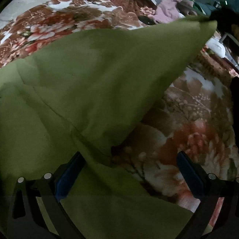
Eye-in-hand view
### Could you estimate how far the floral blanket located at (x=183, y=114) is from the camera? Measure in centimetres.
About 16.8cm

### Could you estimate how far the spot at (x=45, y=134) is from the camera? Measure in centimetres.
About 11.1cm

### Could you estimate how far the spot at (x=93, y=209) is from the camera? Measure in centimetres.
About 8.4cm

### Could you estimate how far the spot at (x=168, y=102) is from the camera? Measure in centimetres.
About 17.3cm

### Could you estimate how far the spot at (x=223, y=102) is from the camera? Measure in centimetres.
About 21.5cm

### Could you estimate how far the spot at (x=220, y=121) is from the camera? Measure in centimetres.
About 17.7cm

